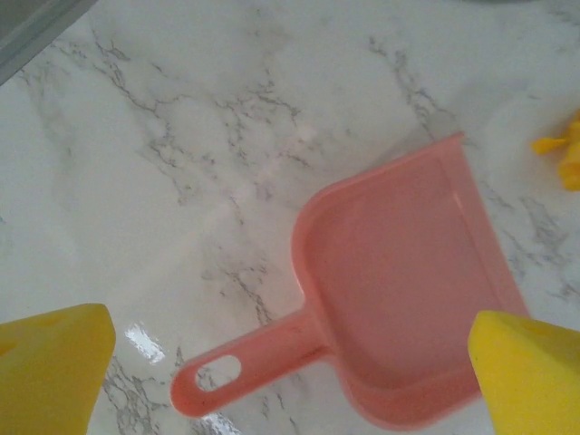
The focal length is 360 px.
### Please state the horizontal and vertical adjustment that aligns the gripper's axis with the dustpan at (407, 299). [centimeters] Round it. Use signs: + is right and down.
(7, 8)

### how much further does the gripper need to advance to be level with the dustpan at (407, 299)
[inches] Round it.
4

